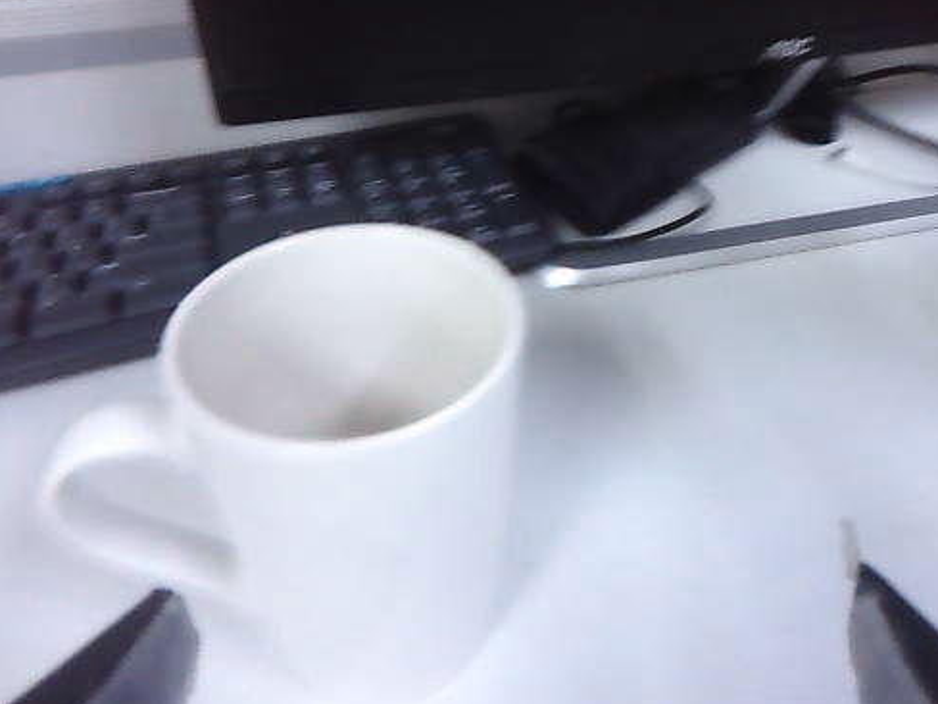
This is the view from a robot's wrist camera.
Which way is the keyboard at (218,226) from the gripper, left or right? Answer: left
what's the forward distance to the keyboard at (218,226) from the fingertips along the gripper's axis
Report lengths in m. Answer: 0.294
